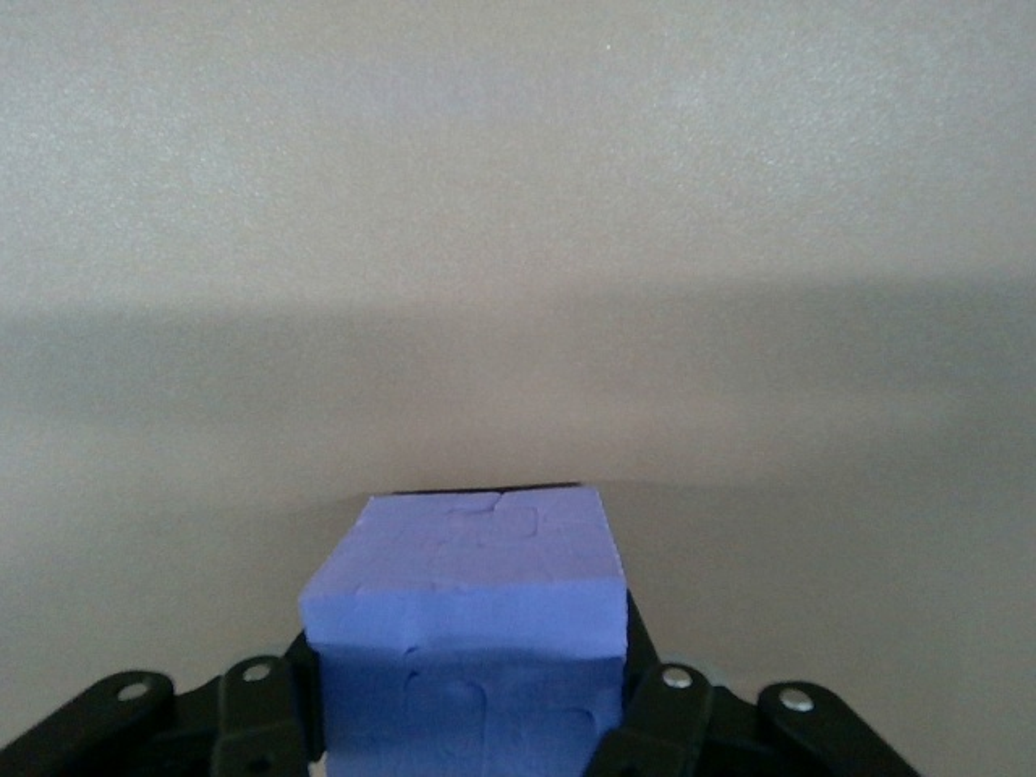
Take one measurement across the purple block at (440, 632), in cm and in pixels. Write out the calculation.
Real size ≈ 5.9 cm
Edges: (306, 632), (625, 632)
Size in the image = 625 − 306 = 319 px
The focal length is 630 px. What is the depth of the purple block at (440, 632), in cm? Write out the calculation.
Depth = focal length × real size ÷ size in the image = 630 × 5.9 ÷ 319 = 11.7 cm
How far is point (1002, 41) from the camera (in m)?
0.152
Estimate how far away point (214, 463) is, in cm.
17.5
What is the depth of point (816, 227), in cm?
16.2
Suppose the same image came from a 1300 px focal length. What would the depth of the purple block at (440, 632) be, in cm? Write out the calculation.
Depth = focal length × real size ÷ size in the image = 1300 × 5.9 ÷ 319 = 24.0 cm
